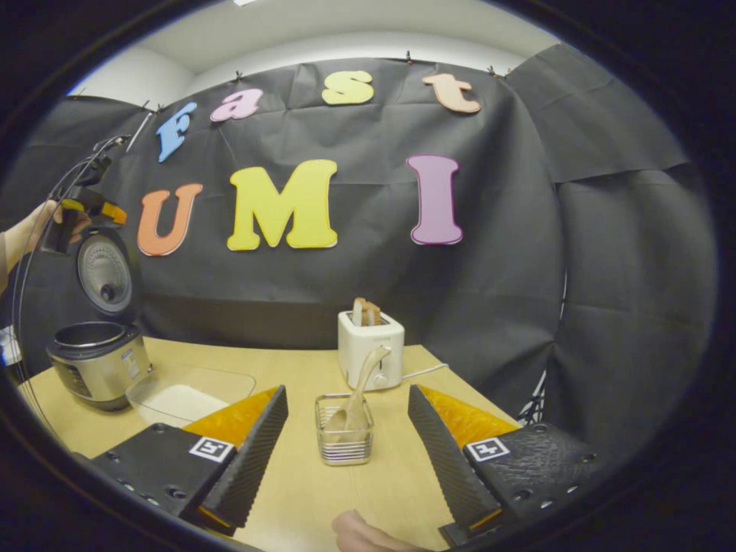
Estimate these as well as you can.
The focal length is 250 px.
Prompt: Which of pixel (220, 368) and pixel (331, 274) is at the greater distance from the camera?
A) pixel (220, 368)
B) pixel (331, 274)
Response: B

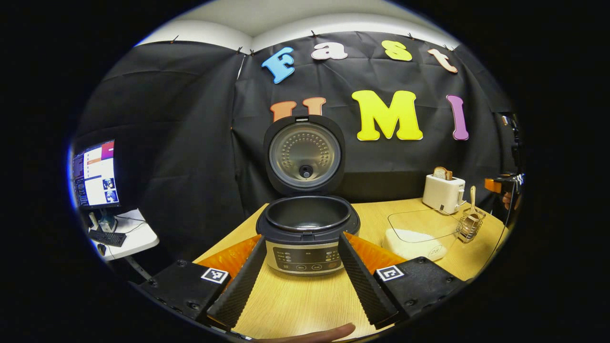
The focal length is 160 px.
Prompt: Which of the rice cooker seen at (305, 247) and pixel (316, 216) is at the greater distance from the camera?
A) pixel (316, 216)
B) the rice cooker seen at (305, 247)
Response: A

